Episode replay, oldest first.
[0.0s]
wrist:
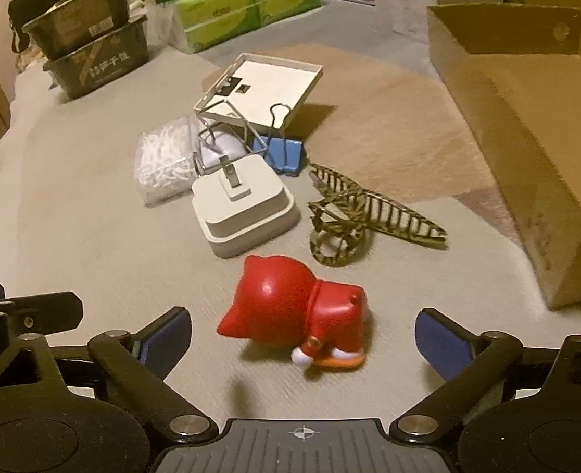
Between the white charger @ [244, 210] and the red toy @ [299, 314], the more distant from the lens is the white charger.
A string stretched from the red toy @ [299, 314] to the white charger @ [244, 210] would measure 9 centimetres.
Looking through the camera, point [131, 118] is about 45 centimetres away.
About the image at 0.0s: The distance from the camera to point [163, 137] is 34 centimetres.
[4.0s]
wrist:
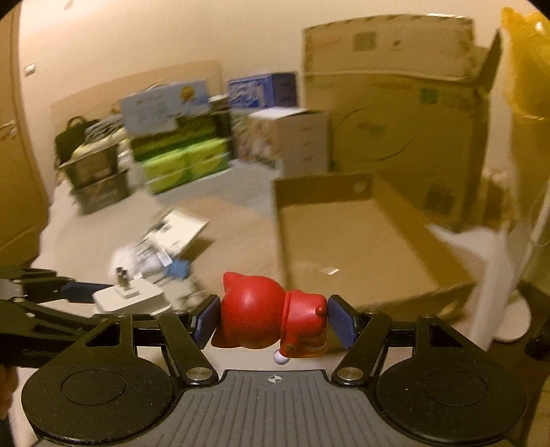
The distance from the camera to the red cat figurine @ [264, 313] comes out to 12 centimetres.
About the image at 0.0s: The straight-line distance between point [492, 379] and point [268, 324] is 12 centimetres.
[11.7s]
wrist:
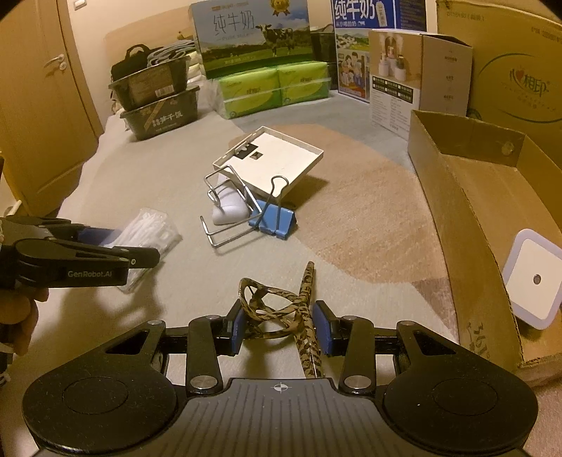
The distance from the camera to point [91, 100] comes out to 115 centimetres.
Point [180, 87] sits 51 centimetres from the camera.
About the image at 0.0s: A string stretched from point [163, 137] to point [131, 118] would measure 15 centimetres.
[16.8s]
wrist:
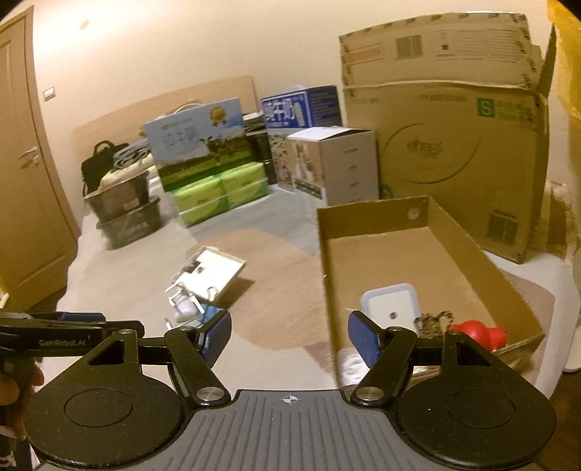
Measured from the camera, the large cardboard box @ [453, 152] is 36 centimetres away.
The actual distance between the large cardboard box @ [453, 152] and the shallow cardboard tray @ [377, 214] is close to 18 centimetres.
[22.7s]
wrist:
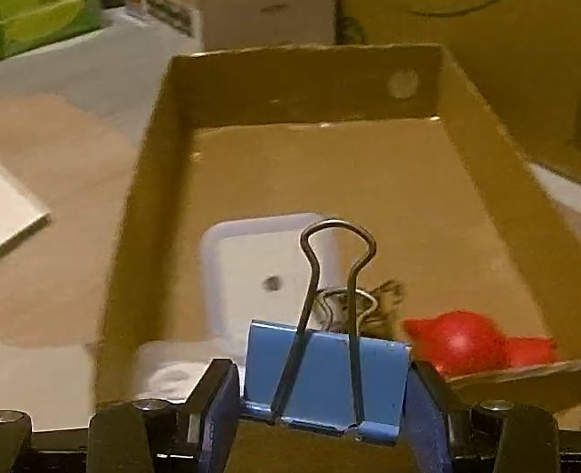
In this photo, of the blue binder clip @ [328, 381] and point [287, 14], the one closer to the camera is the blue binder clip @ [328, 381].
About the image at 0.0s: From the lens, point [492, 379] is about 7 centimetres away.
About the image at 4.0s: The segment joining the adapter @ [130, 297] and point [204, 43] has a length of 212 centimetres.
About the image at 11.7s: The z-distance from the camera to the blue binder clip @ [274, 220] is 24 centimetres.
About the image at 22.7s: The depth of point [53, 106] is 59 centimetres.
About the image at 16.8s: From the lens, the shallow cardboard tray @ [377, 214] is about 46 centimetres away.
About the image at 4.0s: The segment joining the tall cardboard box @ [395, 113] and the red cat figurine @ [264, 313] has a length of 44 centimetres.
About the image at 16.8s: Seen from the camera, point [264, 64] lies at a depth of 156 centimetres.
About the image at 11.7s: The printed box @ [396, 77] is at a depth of 32 centimetres.
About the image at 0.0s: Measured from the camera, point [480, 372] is 7 centimetres away.
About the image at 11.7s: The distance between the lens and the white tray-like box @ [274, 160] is 27 centimetres.
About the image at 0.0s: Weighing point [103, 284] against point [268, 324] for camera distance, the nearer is point [268, 324].
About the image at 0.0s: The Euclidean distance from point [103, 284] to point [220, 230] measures 10 centimetres.
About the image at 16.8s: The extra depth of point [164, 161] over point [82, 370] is 58 centimetres.
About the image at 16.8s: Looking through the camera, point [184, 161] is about 66 centimetres away.
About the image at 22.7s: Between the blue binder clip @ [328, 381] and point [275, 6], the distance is 46 centimetres.
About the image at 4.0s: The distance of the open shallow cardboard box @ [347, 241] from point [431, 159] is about 22 centimetres.
